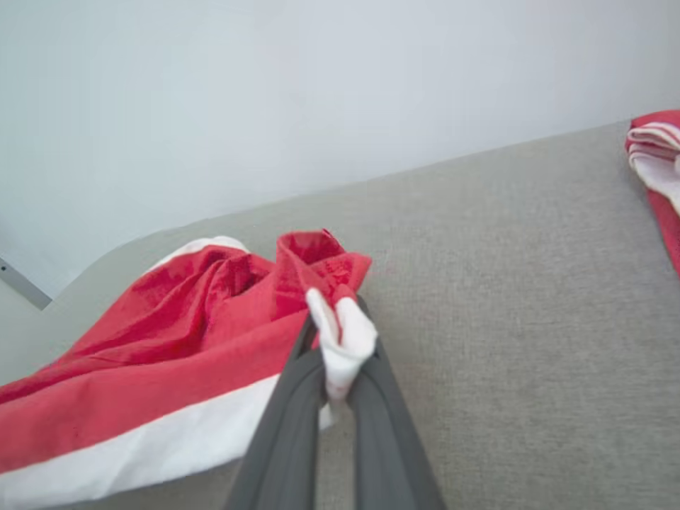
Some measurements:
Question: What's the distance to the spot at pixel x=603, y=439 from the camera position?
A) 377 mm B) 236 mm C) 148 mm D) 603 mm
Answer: C)

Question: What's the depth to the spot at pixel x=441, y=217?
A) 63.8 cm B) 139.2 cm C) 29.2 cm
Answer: C)

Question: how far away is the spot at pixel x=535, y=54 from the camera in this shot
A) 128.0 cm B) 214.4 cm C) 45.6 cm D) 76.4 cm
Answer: C)

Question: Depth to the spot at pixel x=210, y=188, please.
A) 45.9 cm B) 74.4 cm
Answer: B)

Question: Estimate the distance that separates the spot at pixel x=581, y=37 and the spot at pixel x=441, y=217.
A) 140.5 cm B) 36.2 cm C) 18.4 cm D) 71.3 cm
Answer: B)

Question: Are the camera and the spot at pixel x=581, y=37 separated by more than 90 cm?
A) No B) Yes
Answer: A)

